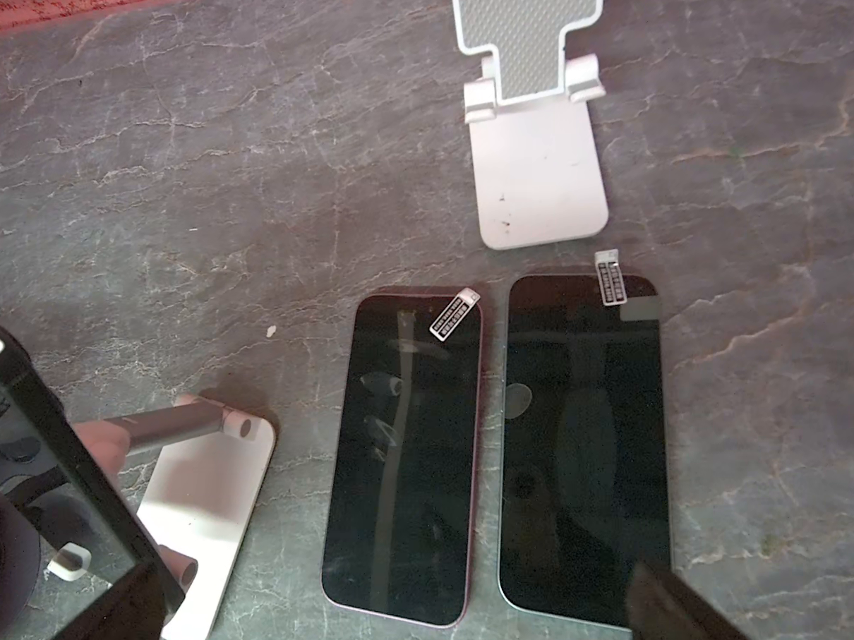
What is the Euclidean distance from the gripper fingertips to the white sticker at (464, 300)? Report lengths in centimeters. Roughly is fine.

17 centimeters.

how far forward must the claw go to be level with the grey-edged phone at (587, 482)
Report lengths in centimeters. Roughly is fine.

10 centimeters.

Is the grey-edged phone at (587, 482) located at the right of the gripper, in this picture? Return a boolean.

True

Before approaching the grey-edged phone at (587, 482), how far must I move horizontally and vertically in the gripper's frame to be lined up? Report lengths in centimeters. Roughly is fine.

Right: 9 centimeters, down: 7 centimeters.

